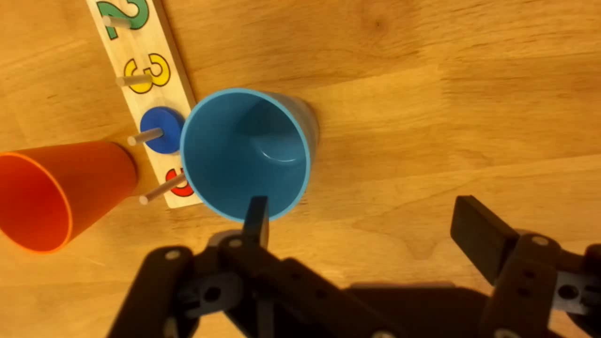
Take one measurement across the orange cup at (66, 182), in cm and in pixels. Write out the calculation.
True span ≈ 7.2 cm
Endpoints: (62, 144), (73, 238)
Span in the image = √((73 − 62)² + (238 − 144)²) = 95 px
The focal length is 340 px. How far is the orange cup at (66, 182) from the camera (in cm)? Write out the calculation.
Depth = focal length × true span / span in the image = 340 × 7.2 / 95 = 25.8 cm
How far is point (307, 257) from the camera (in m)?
0.302
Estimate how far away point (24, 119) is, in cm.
32.6
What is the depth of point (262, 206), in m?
0.144
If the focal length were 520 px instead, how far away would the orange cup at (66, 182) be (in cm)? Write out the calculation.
Depth = focal length × true span / span in the image = 520 × 7.2 / 95 = 39.4 cm
